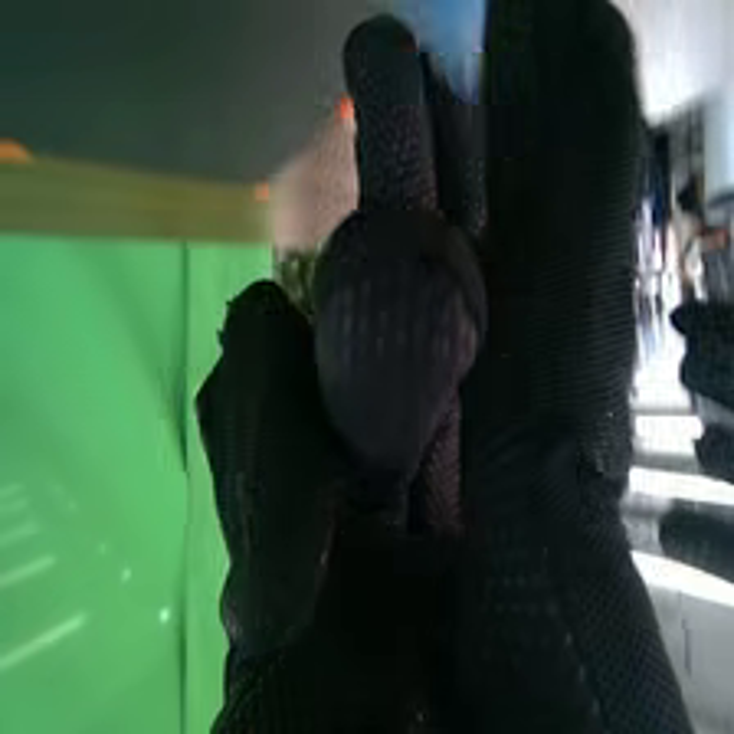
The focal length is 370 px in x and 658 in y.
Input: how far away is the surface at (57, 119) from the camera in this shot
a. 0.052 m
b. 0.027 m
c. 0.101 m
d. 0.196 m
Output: d. 0.196 m
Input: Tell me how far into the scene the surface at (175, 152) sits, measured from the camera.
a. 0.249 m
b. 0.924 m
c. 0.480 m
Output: a. 0.249 m
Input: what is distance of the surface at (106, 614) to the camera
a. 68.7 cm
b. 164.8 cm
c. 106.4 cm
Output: c. 106.4 cm
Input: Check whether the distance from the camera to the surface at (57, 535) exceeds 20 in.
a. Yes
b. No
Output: a. Yes
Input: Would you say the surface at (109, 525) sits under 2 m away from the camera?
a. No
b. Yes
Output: b. Yes
